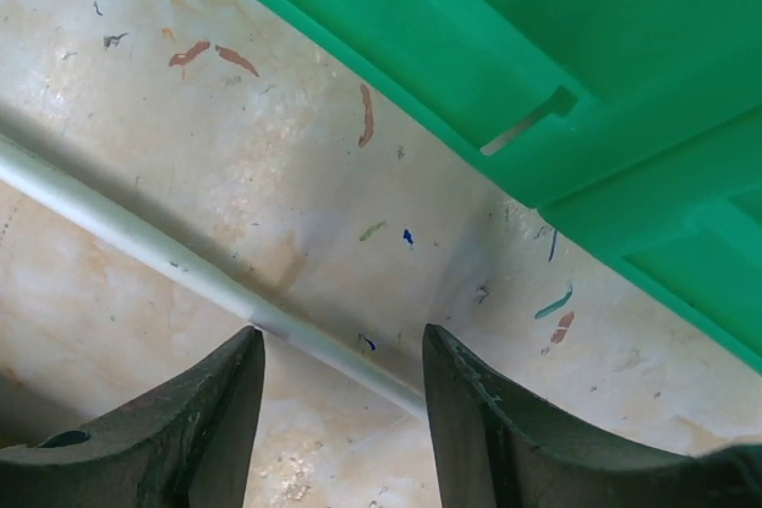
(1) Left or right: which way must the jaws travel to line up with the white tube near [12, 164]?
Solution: left
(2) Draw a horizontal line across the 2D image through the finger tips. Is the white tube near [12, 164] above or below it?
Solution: above
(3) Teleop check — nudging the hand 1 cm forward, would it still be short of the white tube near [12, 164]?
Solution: yes
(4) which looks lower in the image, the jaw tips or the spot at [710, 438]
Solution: the spot at [710, 438]
